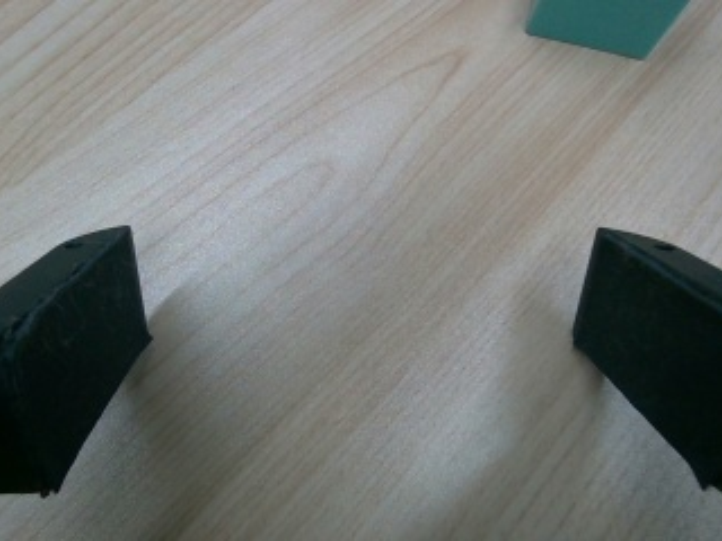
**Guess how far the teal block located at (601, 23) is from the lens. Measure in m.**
It's 0.127m away.

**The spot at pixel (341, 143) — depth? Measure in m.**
It's roughly 0.116m from the lens.

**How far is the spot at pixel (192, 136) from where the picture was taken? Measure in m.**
Roughly 0.114m.

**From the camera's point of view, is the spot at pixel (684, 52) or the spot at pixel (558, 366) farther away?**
The spot at pixel (684, 52) is further away.

